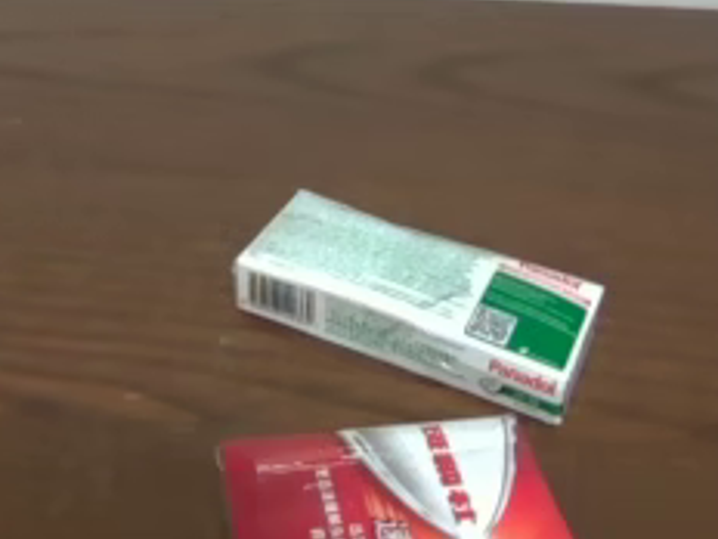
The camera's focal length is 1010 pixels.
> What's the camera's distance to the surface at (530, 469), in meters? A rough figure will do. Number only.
0.27
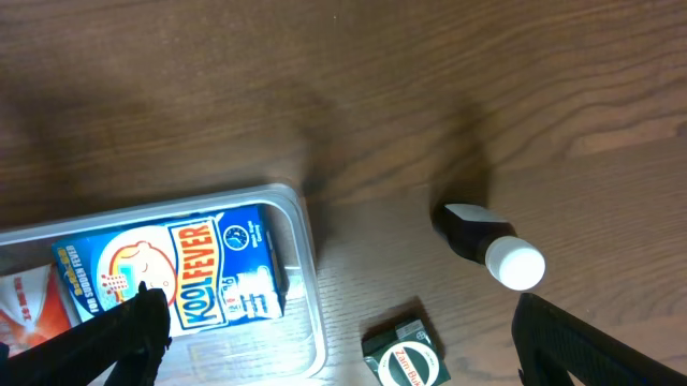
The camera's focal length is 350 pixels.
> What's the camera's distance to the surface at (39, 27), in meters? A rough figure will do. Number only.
0.28
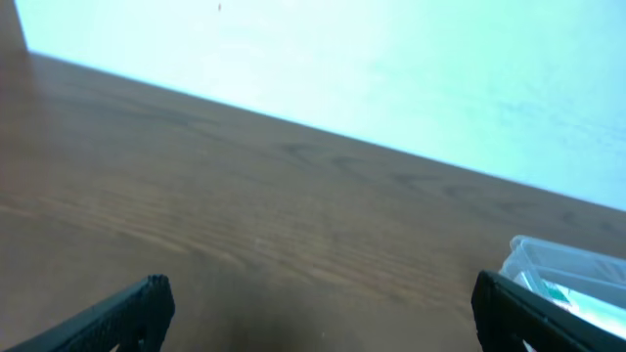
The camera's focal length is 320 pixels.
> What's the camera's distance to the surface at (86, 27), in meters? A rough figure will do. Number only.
0.55
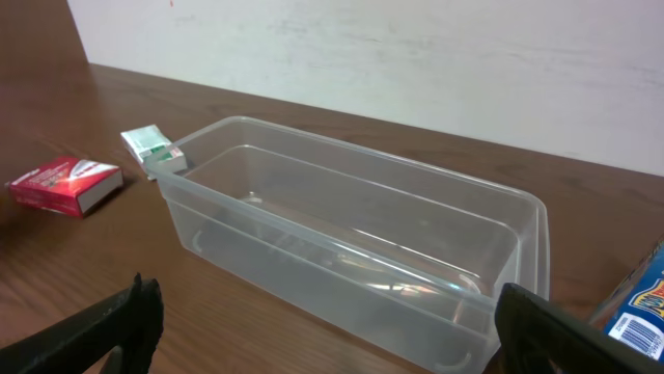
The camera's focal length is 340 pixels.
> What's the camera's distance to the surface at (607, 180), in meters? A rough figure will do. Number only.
0.48
